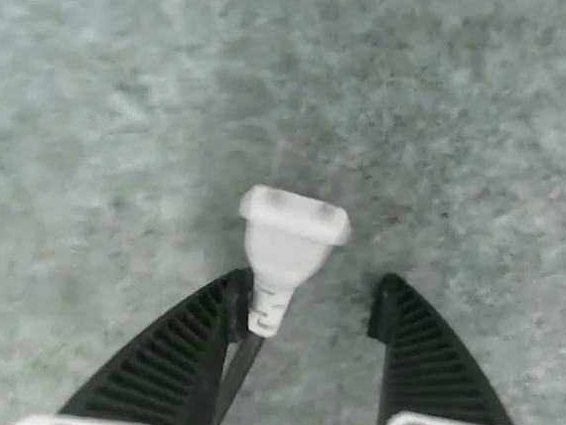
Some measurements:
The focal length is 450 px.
Does the gap between the lens and the spot at pixel (x=23, y=40) exceed 20 cm? Reply YES or NO.
NO
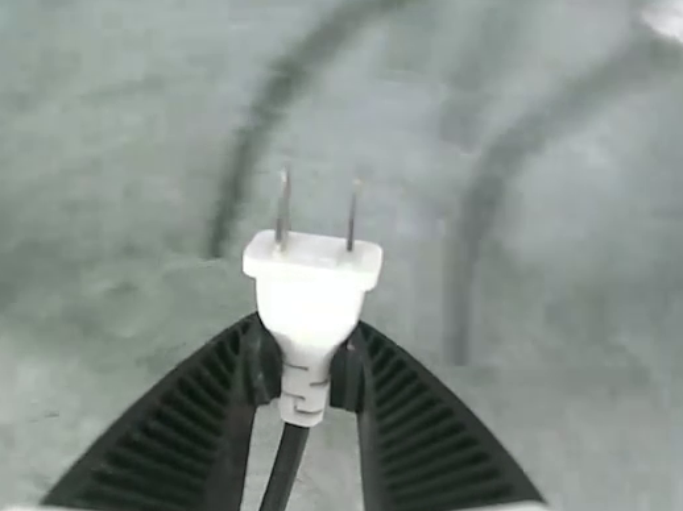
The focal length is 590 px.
Does the gap between the lens and the spot at pixel (x=239, y=437) exceed 8 cm? Reply YES or NO.
YES
